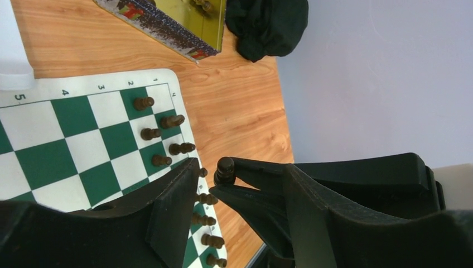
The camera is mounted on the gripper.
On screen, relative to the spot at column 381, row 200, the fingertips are higher.
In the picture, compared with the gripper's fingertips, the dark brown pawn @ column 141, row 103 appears higher.
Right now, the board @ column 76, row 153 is 0.189 m from the gripper tips.
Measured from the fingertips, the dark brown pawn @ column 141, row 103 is 0.193 m away.
